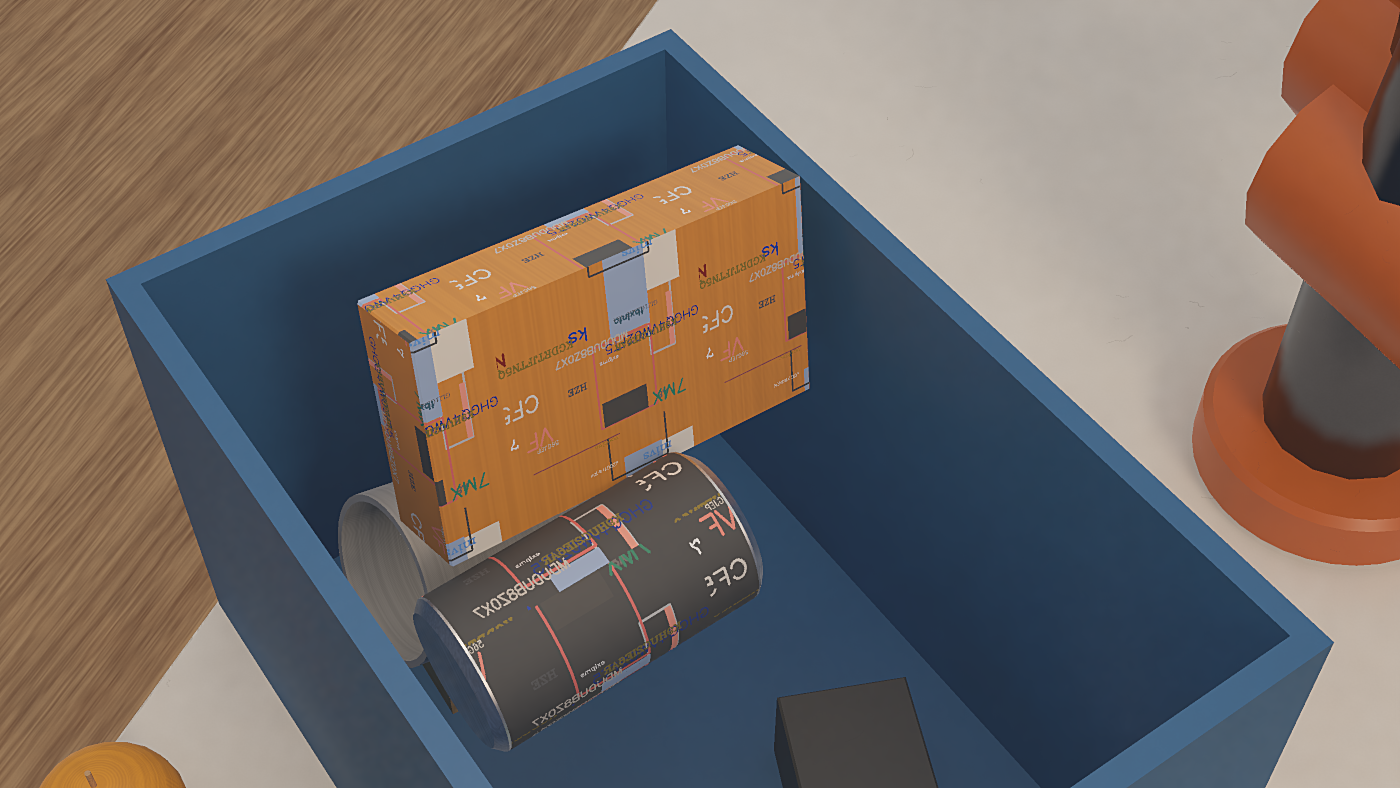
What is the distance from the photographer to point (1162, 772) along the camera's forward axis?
0.587 metres

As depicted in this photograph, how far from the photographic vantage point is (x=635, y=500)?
709 millimetres

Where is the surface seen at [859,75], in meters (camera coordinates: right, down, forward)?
(0.096, -0.191, 1.125)

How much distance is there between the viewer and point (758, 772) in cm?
82.0

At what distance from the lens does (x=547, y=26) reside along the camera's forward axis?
224.2 cm

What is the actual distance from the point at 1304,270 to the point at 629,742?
360mm

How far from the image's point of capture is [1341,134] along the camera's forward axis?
0.789 m

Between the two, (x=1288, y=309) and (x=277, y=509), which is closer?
(x=277, y=509)

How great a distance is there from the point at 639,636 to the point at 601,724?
152 mm

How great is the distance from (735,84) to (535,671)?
0.532 m

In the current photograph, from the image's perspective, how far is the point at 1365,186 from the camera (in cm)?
77.8

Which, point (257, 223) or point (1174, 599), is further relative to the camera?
point (257, 223)

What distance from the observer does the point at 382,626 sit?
79.8 cm

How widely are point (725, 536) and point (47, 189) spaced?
1562 mm

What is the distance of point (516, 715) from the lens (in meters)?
0.679

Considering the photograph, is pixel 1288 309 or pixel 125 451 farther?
pixel 125 451

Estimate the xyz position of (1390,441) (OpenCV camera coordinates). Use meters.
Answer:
(0.318, 0.022, 0.863)

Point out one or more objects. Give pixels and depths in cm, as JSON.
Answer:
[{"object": "can", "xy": [589, 599], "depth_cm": 68.6}]
